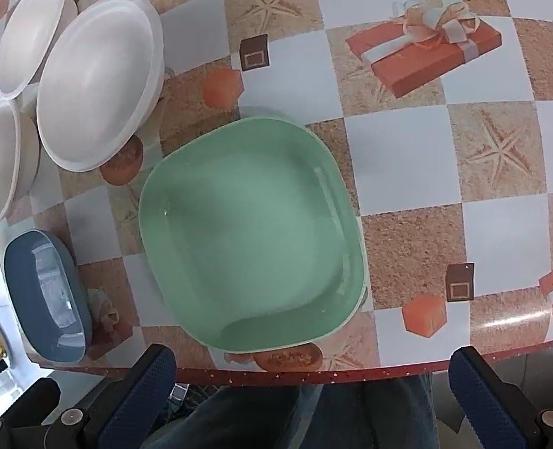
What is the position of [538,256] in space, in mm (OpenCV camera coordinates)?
(179, 18, 176)

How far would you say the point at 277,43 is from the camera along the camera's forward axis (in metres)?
0.204

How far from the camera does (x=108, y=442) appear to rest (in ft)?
0.195

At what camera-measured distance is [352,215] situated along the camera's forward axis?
0.209 meters

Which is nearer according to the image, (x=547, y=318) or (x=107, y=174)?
(x=547, y=318)

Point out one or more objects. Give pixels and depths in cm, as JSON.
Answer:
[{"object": "green plate", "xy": [251, 235], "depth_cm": 23.1}, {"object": "table", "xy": [414, 144], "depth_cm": 19.1}]

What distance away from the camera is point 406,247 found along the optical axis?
204 millimetres

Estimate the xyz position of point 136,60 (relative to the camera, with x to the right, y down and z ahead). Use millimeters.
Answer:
(-117, -136, 234)

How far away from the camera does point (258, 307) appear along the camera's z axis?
9.43 inches

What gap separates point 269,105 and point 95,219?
0.189 meters

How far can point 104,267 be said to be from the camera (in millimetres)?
284

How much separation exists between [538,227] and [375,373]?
0.161 meters

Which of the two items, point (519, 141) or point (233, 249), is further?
point (233, 249)

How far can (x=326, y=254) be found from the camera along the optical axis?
217 millimetres

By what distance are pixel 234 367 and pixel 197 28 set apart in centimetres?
27.4

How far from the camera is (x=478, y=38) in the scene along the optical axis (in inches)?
6.46

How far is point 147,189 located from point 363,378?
0.213 meters
